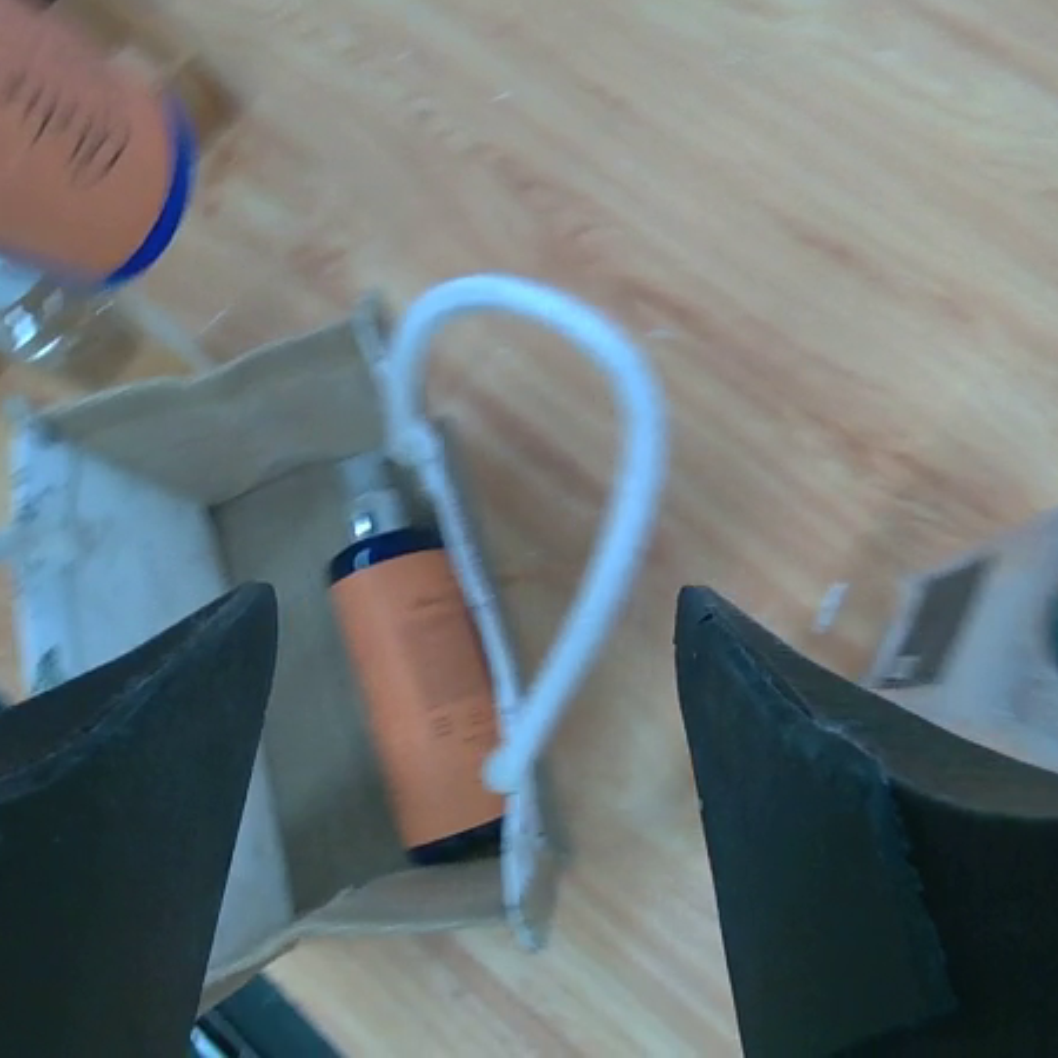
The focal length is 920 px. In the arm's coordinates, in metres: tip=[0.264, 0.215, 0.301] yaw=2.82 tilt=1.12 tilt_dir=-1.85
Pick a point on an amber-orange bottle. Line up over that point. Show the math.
Amber-orange bottle: pixel (396, 598)
Going straight down, the gripper lands at: (554, 682)
Gap right in the picture ≈ -0.065 m
Gap up in the picture ≈ 0.033 m
Picture right, in the arm's axes = (cos(yaw), sin(yaw)) = (cos(2.82), sin(2.82)) = (-0.949, 0.316)
Picture up, in the arm's axes = (-sin(yaw), cos(yaw)) = (-0.316, -0.949)
Move = gap right · picture right + gap up · picture up = -0.065 · (-0.949, 0.316) + 0.033 · (-0.316, -0.949) = (0.051, -0.052) m
Target = tip + move = (0.264, 0.215) + (0.051, -0.052) = (0.315, 0.163) m
Distance to move = √(0.051² + (-0.052)²) = 0.073 m
Lined up before the move (within 0.02 m)? 0.073 ≥ 0.02, so no
